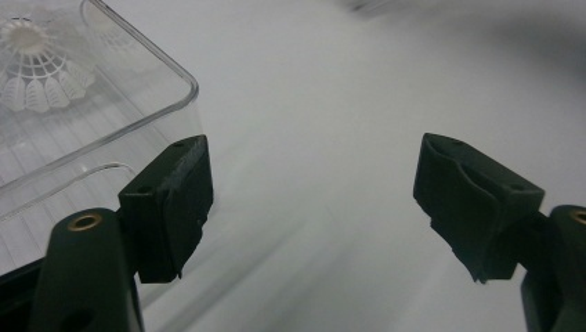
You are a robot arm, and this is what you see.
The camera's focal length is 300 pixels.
Q1. Is the spot at (114, 238) out past 4 centimeters from the camera?
A1. Yes

Q2. Would the spot at (480, 47) be more than 70 centimeters from the camera in this shot?
A2. No

Q3. Report the depth value at the spot at (73, 54). Give it in cm. Digits only.
A3. 21.3

Q4. What distance is the spot at (220, 228) from the camera at, in cm? Digits only.
A4. 15.9

Q5. Is it the case that the spot at (541, 201) is closer to the camera than the spot at (249, 317)?
A5. Yes

